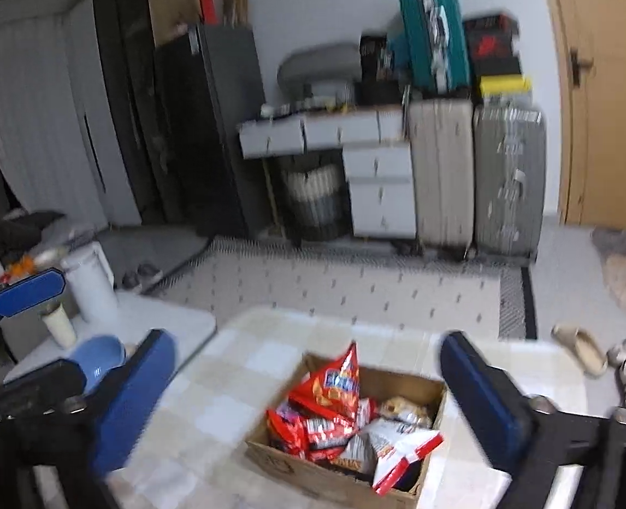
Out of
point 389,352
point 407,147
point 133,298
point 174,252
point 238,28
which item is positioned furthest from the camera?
point 174,252

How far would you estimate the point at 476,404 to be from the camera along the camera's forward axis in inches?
3.34

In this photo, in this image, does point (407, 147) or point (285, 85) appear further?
point (285, 85)

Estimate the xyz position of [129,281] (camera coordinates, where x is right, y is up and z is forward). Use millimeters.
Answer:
(-1235, -190, 2023)

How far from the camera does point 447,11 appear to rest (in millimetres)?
1262

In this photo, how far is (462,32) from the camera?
127.5 centimetres

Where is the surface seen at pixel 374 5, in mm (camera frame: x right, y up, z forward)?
(402, 1588, 1688)

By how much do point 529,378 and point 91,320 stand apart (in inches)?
50.69

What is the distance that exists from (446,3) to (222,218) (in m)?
2.064

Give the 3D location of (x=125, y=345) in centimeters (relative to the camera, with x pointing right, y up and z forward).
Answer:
(-55.4, -27.5, 86.2)

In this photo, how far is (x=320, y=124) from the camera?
5.767ft

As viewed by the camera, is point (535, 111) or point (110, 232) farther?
point (110, 232)

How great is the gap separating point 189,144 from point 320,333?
2054mm

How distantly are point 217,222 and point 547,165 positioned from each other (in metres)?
2.396

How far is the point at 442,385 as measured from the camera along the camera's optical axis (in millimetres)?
386

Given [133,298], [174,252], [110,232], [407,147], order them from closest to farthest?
1. [133,298]
2. [407,147]
3. [174,252]
4. [110,232]

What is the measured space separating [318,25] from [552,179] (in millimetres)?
1872

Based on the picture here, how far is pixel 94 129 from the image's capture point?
277.3 cm

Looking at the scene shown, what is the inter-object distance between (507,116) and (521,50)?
0.689 m

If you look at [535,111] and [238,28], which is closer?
[535,111]

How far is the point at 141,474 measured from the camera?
40.5 centimetres

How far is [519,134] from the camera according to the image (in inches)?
50.79

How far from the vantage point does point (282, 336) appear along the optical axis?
2.280 ft
